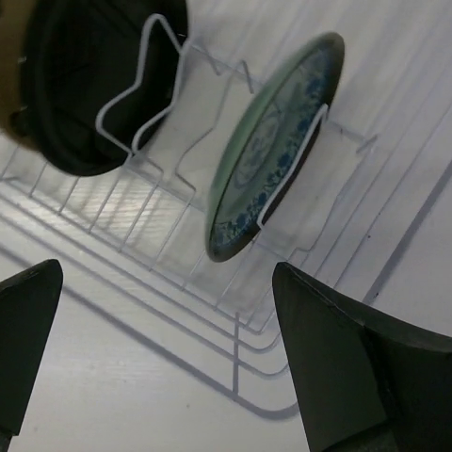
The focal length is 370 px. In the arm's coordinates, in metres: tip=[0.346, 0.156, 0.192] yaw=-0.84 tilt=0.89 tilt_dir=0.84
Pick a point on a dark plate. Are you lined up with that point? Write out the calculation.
Dark plate: pixel (72, 84)
Spot straight below the gripper: (201, 247)
Offset right in the picture ≈ -0.071 m
Offset up in the picture ≈ 0.105 m
Picture right, in the arm's axes = (cos(yaw), sin(yaw)) = (cos(-0.84), sin(-0.84)) = (0.667, -0.745)
Picture up, in the arm's axes = (-sin(yaw), cos(yaw)) = (0.745, 0.667)
Move = offset right × picture right + offset up × picture up = -0.071 × (0.667, -0.745) + 0.105 × (0.745, 0.667) = (0.031, 0.123) m
New position = tip + move = (0.346, 0.156) + (0.031, 0.123) = (0.377, 0.279) m
Distance to move = √(0.031² + 0.123²) = 0.127 m
Lined up (within 0.02 m)? 0.127 ≥ 0.02, so no
